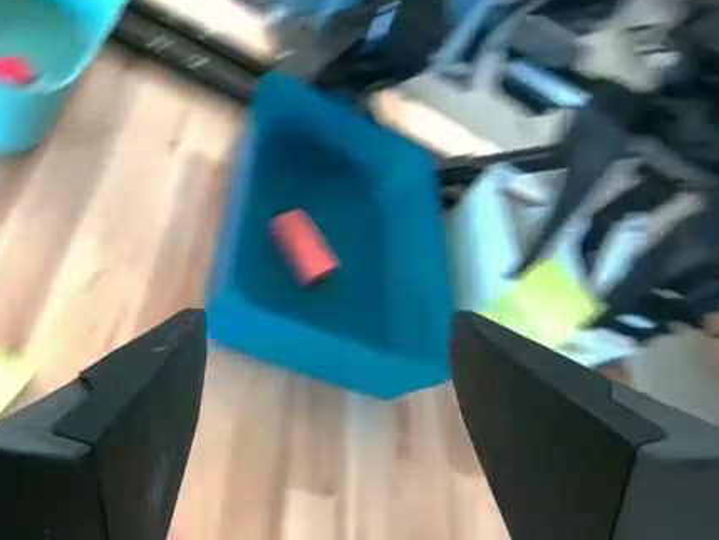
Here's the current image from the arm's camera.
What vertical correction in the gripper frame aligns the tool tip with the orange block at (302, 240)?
9.5 centimeters down
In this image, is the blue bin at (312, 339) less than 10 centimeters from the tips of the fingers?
no
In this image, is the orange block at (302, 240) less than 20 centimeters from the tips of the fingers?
no
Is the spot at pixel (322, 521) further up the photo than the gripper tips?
no
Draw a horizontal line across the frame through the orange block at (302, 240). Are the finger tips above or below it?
below
